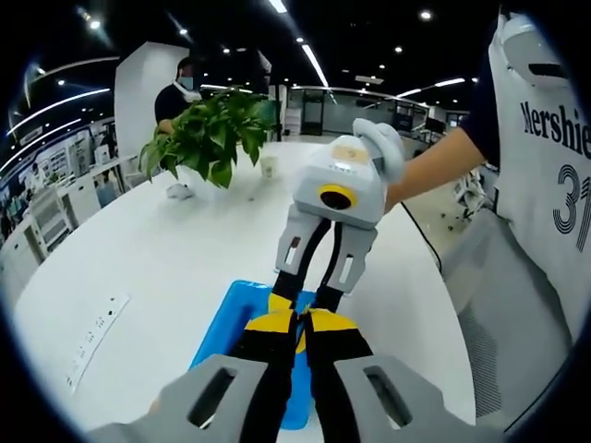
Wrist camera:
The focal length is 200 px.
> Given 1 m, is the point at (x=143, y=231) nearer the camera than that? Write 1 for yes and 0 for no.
1
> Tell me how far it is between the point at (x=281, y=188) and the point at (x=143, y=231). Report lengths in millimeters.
465 mm
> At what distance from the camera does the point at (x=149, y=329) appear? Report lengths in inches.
7.7 in
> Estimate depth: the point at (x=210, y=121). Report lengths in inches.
16.0 in
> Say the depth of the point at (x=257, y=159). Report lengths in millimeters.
572 mm
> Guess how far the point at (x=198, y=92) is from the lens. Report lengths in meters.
1.035 m
